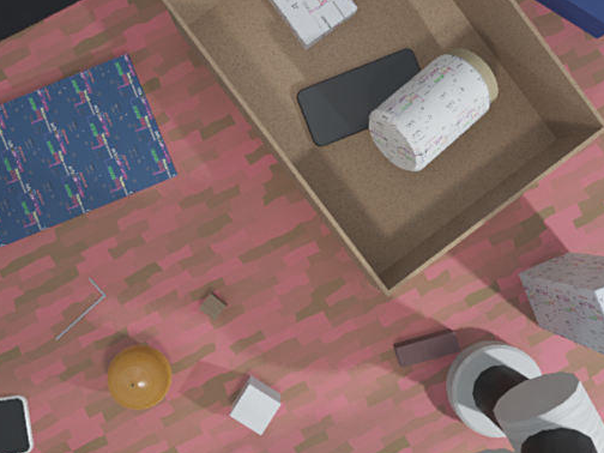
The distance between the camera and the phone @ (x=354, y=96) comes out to 0.815 m.
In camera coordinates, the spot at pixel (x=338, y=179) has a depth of 0.824 m.
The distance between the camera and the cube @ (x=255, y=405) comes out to 0.783 m.
